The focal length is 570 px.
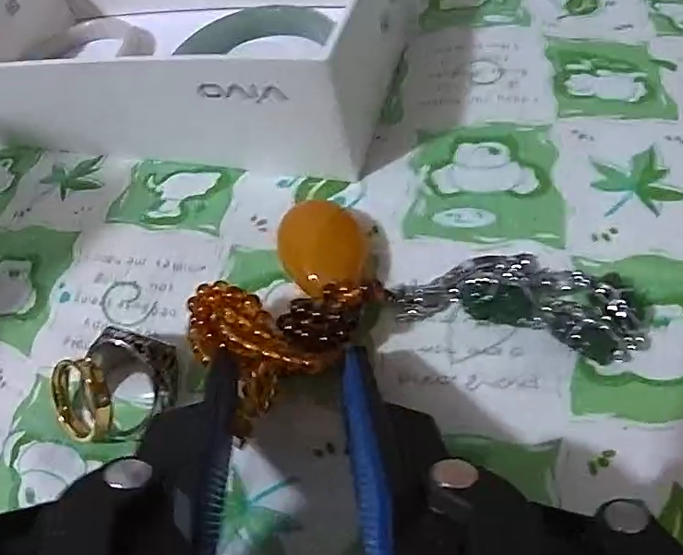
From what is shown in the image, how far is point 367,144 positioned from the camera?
0.550 ft

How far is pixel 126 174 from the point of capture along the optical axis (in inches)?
7.22

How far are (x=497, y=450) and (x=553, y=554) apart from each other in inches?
1.80

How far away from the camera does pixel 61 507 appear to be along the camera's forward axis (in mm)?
66

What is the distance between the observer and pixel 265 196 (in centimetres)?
16.6

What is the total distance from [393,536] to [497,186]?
0.350 feet

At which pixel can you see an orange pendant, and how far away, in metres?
(322, 247), 0.136 metres

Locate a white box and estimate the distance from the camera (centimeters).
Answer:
[147, 104], 16.0 centimeters

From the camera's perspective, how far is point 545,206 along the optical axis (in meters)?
0.146

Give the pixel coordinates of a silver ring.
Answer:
[137,363]

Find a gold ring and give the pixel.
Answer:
(84,397)

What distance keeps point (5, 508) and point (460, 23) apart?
219mm

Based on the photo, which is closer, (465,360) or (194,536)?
(194,536)

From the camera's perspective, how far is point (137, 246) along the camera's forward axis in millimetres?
161

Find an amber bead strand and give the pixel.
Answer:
[257,326]

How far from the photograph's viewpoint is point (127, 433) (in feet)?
0.419

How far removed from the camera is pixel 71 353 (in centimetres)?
14.3

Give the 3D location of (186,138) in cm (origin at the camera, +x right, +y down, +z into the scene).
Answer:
(-4.8, -4.4, 17.0)

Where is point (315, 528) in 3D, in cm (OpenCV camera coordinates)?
(-0.5, 5.2, 11.0)

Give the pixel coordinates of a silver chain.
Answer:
[534,303]

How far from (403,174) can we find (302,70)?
0.045 m

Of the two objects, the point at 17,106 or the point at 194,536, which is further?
the point at 17,106

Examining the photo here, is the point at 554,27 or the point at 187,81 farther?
the point at 554,27
